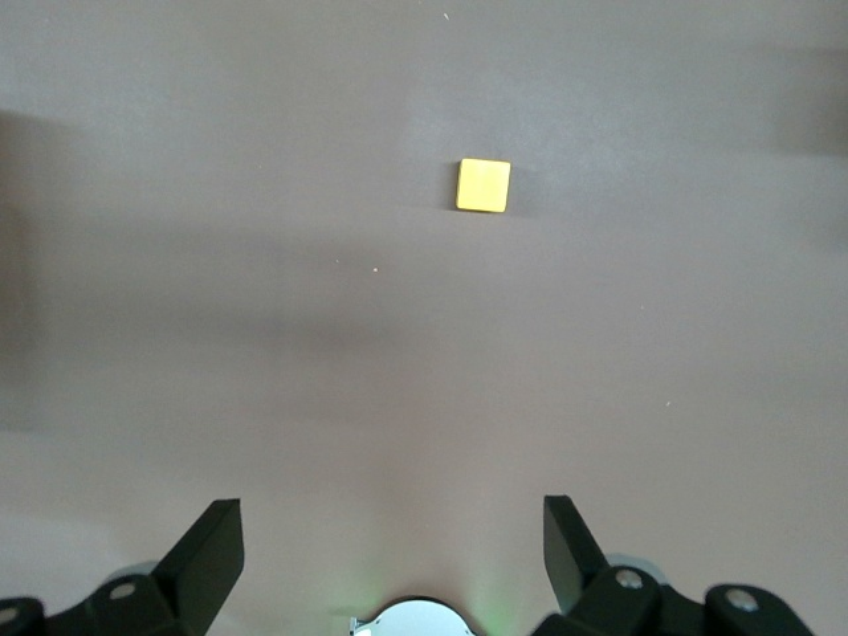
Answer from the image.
The real-world width of the small yellow cube is close to 5.0 centimetres.
Measured from the camera, the small yellow cube is 51.9 centimetres away.
